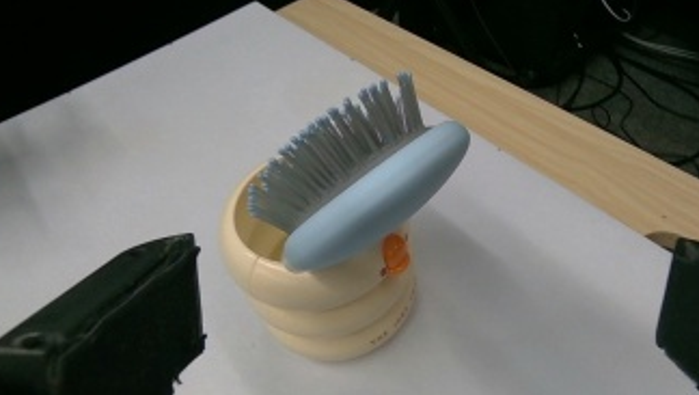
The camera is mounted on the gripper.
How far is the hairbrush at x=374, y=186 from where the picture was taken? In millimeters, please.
127 millimeters
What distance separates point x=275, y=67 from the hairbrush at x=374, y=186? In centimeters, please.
42.1 centimeters
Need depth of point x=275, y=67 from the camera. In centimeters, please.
51.7 centimeters
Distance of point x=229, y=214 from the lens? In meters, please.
0.251 meters
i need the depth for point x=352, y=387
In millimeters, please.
276 millimeters
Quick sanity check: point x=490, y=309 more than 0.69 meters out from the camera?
nope
